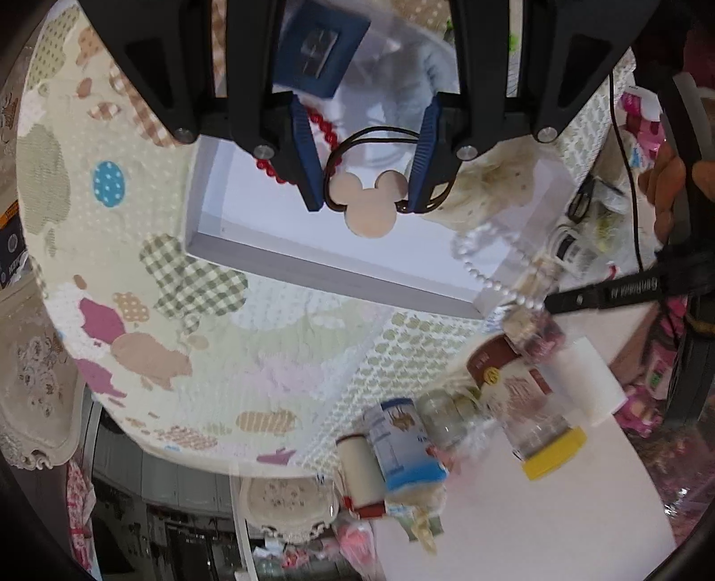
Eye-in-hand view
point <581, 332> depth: 32.4 centimetres.
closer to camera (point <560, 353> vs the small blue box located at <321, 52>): The small blue box located at <321, 52>.
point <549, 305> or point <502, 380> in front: Point <549, 305>.
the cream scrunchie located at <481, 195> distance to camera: 20.9 centimetres.
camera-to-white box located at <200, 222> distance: 19.1 centimetres.
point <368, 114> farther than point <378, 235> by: 5.3 centimetres.
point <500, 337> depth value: 43.2 centimetres.
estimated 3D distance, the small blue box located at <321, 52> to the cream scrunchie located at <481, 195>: 16.5 centimetres.
